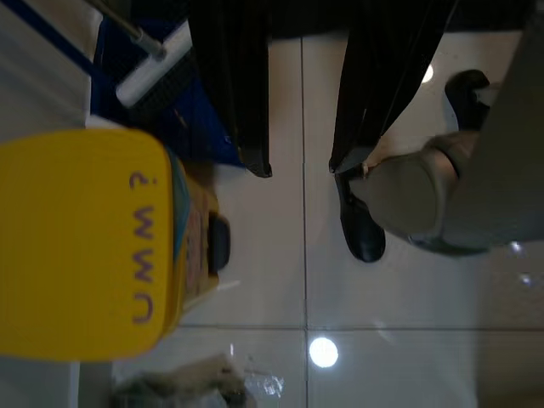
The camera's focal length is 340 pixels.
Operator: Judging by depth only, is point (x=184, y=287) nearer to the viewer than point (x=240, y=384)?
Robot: yes
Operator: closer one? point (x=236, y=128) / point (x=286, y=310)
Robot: Between point (x=236, y=128) and point (x=286, y=310), the lens is nearest to point (x=236, y=128).
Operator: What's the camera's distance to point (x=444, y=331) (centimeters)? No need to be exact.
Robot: From the viewpoint of this photo, point (x=444, y=331) is 61 centimeters away.
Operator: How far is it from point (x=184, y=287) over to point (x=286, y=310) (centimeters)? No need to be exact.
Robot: Point (x=184, y=287) and point (x=286, y=310) sit about 32 centimeters from each other.
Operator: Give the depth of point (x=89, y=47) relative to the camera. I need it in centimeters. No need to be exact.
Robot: Seen from the camera, point (x=89, y=47) lies at a depth of 64 centimeters.
